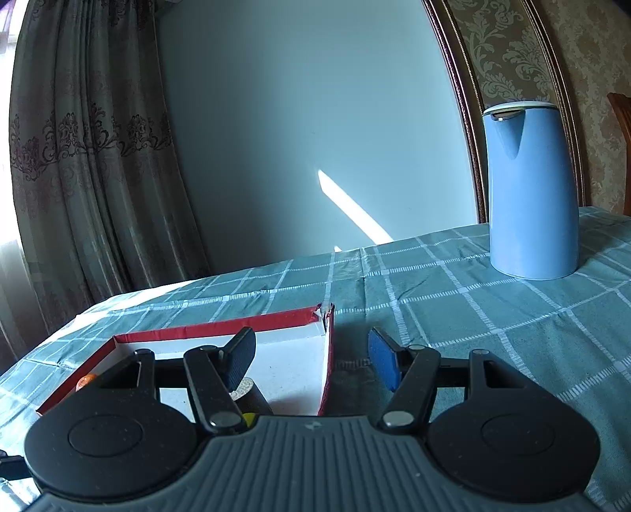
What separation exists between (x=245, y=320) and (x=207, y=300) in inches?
8.17

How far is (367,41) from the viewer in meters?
0.82

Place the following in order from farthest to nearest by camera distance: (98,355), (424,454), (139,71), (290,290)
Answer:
1. (139,71)
2. (290,290)
3. (98,355)
4. (424,454)

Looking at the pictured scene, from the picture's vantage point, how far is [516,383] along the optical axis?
65 mm

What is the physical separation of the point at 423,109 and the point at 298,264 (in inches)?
27.25

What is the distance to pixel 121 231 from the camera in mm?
976

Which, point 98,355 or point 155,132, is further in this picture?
point 155,132

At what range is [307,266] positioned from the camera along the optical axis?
22.70 inches

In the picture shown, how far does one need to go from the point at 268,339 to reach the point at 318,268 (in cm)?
25.2

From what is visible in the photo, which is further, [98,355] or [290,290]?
[290,290]

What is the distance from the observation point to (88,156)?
830 mm

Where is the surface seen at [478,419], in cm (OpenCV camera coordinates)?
(3.7, 3.5, 5.1)

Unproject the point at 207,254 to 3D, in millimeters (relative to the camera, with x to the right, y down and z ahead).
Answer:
(-512, -38, 1388)

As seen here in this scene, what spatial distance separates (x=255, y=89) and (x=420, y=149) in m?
0.69

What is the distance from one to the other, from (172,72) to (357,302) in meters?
1.46

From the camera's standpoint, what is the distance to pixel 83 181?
0.79m

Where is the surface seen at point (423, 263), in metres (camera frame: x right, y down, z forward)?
(0.177, 0.003, 0.446)

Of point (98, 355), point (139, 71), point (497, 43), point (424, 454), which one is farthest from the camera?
point (139, 71)

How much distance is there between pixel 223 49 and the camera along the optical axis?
3.339ft

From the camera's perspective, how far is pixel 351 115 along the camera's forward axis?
949 mm

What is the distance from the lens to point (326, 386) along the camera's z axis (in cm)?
21.0

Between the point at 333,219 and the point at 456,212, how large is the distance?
45.8cm

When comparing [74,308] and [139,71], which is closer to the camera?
[74,308]
